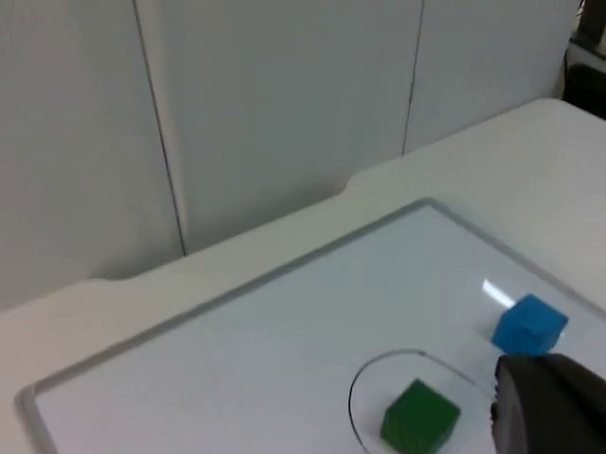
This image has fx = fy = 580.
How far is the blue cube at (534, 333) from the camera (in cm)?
61.9
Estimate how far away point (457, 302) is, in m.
0.679
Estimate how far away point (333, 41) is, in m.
0.729
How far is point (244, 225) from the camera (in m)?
0.828
